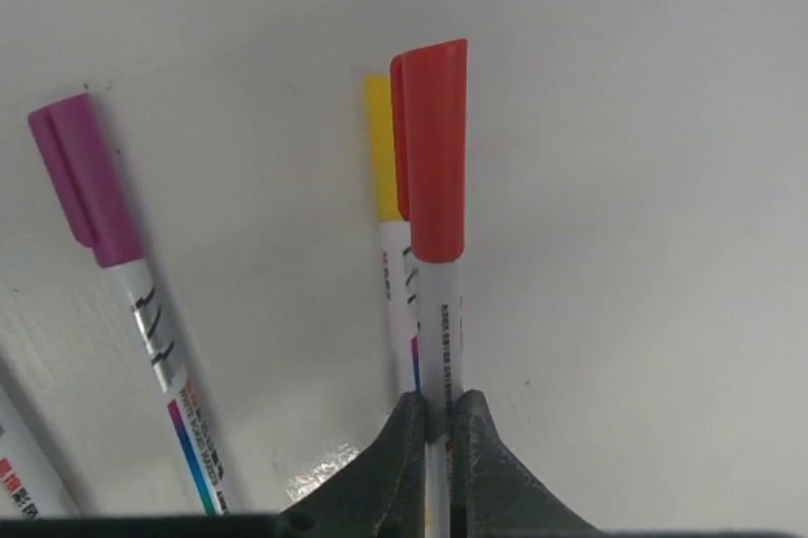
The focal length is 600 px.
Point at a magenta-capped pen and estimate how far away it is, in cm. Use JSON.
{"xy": [67, 133], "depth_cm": 14.0}
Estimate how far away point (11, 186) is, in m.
0.14
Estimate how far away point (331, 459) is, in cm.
18.7
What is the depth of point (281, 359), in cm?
17.7
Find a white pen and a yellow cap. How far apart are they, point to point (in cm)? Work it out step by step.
White pen: pixel (428, 76), depth ~ 10.4 cm
Yellow cap: pixel (376, 84), depth ~ 17.5 cm
Gap in the image plane ~ 3.2 cm
Depth gap = 17.5 - 10.4 = 7.1 cm
Distance = sqrt(gap in the image plane**2 + depth gap**2) = sqrt(3.2**2 + 7.1**2) = 7.8 cm
